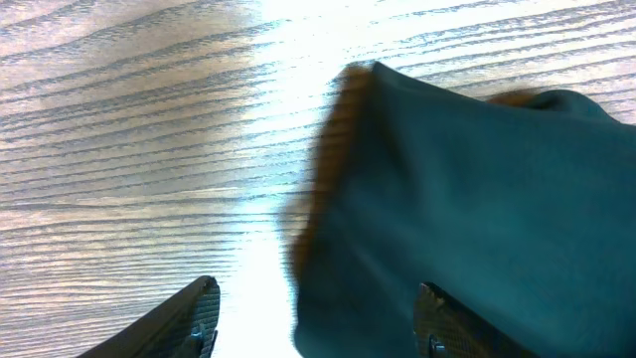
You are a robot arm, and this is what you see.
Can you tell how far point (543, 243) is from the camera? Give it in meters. Looks like 0.204 m.
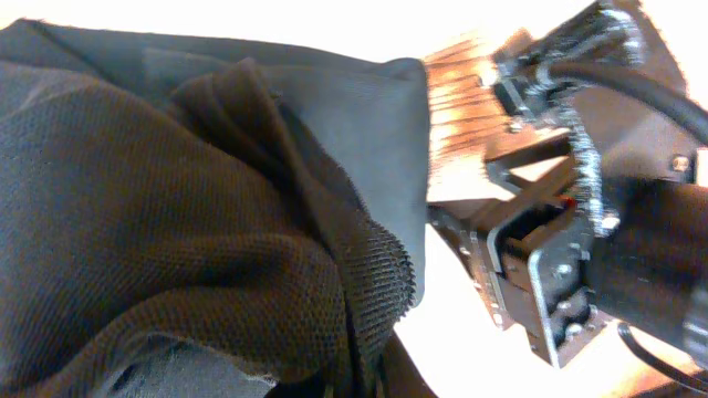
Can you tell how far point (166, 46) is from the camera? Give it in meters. Looks like 0.178 m.
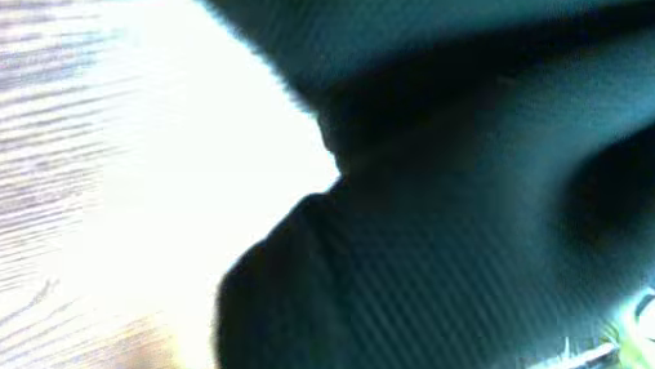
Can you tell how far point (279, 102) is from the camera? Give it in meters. Looks like 0.129 m.
